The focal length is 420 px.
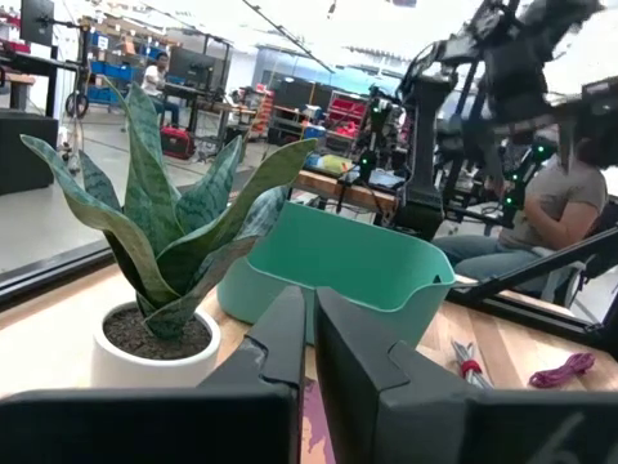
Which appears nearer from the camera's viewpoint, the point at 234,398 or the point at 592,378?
the point at 234,398

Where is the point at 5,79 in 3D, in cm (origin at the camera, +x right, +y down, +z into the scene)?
(-239.9, -120.9, 312.0)

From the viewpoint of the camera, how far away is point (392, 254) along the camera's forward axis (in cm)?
61.1

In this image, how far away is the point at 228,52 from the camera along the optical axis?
16.310ft

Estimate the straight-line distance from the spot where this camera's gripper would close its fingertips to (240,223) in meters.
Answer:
0.166

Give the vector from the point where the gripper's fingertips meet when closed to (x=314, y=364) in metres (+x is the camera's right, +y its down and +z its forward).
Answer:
(0.003, 0.117, 0.322)

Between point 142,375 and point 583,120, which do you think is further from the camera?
point 583,120

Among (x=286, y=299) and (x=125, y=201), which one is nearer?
(x=286, y=299)

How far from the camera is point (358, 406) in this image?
0.219 ft

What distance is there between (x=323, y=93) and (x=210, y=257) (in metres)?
5.062

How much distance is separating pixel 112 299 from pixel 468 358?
43.1 centimetres

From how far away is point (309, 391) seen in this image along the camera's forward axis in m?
0.401

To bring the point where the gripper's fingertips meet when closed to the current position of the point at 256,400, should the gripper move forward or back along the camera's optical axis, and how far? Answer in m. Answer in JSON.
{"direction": "back", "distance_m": 0.074}

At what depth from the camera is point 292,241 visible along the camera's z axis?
2.053 ft

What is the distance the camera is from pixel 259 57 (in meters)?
5.059

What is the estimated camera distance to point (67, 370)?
0.339 m

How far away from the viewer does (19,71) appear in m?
3.324

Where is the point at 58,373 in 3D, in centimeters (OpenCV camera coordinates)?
(-21.1, 11.9, 33.4)

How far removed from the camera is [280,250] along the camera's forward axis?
63.0 centimetres

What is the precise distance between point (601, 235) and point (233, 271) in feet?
1.952

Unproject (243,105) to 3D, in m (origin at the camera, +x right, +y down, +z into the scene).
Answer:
(-0.821, -1.587, 5.187)

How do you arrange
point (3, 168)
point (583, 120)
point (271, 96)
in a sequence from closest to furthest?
1. point (583, 120)
2. point (3, 168)
3. point (271, 96)

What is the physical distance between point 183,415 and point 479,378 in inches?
20.34

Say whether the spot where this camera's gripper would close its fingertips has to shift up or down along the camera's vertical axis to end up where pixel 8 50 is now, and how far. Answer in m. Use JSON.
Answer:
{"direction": "up", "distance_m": 1.532}

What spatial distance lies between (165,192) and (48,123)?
3478mm

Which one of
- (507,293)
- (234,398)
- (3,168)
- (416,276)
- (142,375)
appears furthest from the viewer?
(3,168)

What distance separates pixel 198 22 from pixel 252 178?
5.546 metres
